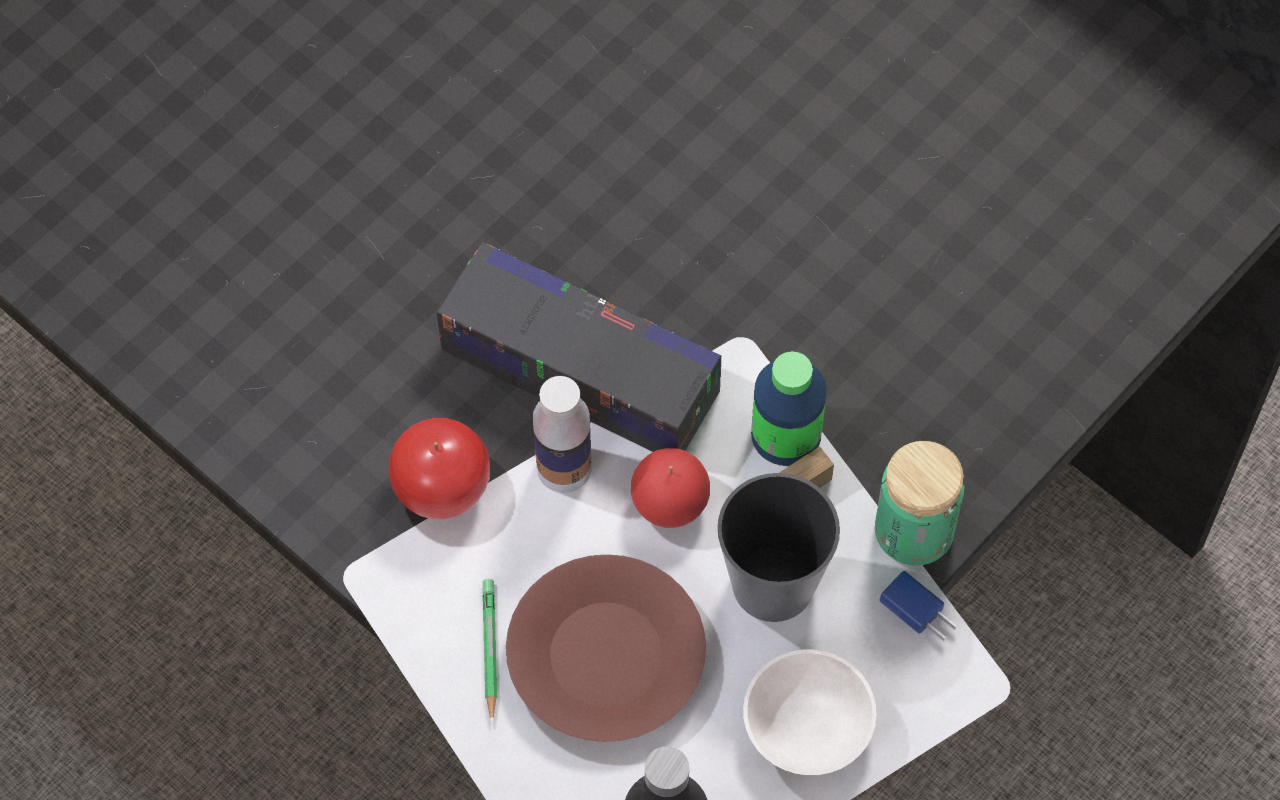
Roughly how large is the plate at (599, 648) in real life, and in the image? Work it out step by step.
Physical size ≈ 15.0 cm
Edge pixels: (506, 648), (705, 648)
Size in the image = 705 - 506 = 199 px
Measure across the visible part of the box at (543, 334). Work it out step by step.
Physical size ≈ 22.2 cm
Edge pixels: (450, 290), (706, 412)
Size in the image = √((706 - 450)² + (412 - 290)²) = 284 px
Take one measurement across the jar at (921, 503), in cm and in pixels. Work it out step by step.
Physical size ≈ 6.1 cm
Edge pixels: (879, 495), (959, 511)
Size in the image = √((959 - 879)² + (511 - 495)²) = 82 px
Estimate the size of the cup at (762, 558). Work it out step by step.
Physical size ≈ 11.0 cm
Edge pixels: (740, 605), (803, 478)
Size in the image = √((803 - 740)² + (605 - 478)²) = 142 px
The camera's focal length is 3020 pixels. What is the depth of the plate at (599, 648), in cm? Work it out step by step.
Distance = focal length · physical size / size in the image = 3020 · 15.0 / 199 = 227.6 cm
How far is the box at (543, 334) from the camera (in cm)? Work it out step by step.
Distance = focal length · physical size / size in the image = 3020 · 22.2 / 284 = 236.1 cm
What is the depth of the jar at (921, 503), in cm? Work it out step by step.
Distance = focal length · physical size / size in the image = 3020 · 6.1 / 82 = 224.7 cm
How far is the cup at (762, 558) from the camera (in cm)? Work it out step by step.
Distance = focal length · physical size / size in the image = 3020 · 11.0 / 142 = 233.9 cm
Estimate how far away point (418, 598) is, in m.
2.317
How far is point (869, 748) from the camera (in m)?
2.263
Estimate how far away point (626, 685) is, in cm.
228.1
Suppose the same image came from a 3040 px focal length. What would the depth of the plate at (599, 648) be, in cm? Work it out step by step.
Distance = focal length · physical size / size in the image = 3040 · 15.0 / 199 = 229.1 cm
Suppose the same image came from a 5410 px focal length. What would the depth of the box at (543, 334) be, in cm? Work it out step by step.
Distance = focal length · physical size / size in the image = 5410 · 22.2 / 284 = 422.9 cm
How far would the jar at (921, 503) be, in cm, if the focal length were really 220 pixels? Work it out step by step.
Distance = focal length · physical size / size in the image = 220 · 6.1 / 82 = 16.4 cm
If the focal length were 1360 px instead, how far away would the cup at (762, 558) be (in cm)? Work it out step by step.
Distance = focal length · physical size / size in the image = 1360 · 11.0 / 142 = 105.4 cm
